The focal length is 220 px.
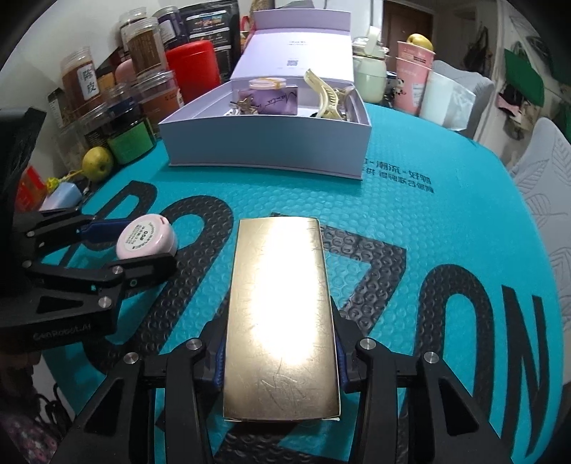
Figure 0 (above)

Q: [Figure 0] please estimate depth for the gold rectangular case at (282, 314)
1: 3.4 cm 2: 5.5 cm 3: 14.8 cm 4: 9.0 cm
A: 4
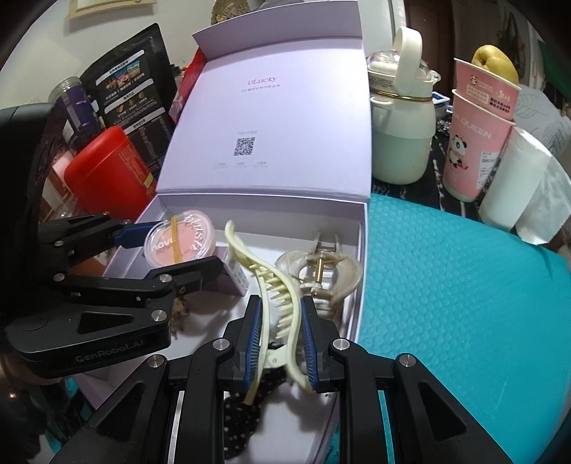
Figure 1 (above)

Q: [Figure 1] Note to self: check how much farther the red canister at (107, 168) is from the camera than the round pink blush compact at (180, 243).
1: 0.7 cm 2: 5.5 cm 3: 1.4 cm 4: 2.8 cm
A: 4
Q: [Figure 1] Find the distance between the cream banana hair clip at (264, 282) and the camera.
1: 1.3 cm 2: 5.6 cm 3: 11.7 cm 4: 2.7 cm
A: 3
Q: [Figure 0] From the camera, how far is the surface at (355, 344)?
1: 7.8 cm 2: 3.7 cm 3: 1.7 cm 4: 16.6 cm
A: 1
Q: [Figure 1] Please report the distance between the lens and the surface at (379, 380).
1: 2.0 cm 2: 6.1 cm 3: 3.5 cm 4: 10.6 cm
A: 2
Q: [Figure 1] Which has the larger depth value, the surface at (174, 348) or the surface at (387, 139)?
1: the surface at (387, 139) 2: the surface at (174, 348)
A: 1
